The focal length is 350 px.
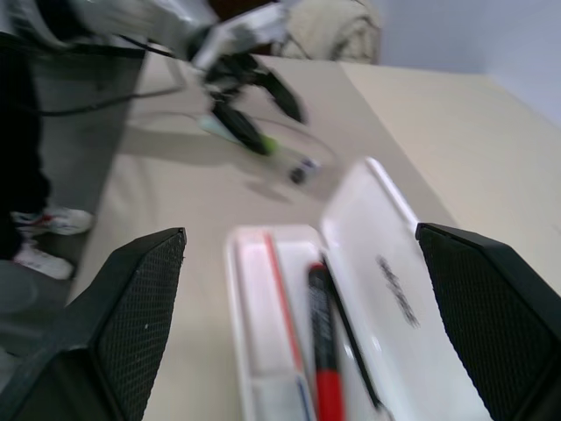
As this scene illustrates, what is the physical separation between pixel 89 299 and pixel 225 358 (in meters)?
0.20

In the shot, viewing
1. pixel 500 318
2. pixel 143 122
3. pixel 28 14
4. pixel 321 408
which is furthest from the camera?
pixel 143 122

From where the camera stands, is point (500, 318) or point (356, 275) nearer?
point (500, 318)

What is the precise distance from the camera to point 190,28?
1.036 ft

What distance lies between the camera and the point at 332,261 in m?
0.31

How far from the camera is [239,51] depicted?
0.32 m

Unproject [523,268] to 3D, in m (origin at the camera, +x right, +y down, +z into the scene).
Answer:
(0.049, 0.011, 0.068)

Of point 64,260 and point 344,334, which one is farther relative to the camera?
point 64,260

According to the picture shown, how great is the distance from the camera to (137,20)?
1.047 feet

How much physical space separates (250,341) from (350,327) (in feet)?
0.25

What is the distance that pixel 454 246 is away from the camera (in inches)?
3.24

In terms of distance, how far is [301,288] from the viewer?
290 millimetres

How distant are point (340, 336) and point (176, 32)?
0.30m

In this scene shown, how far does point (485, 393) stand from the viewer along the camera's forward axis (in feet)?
0.23

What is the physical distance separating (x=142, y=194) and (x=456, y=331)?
12.78 inches

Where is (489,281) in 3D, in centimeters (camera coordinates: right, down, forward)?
(4.3, 1.4, 7.0)

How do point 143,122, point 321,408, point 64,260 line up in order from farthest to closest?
point 64,260
point 143,122
point 321,408

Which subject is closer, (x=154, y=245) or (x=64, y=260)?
(x=154, y=245)

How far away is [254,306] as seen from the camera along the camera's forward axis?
277 mm

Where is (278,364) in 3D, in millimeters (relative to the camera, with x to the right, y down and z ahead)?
(2, 107, 244)

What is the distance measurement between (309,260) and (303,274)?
1.7 cm

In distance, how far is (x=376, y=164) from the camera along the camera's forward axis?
0.27 meters

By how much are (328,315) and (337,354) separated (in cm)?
2.9
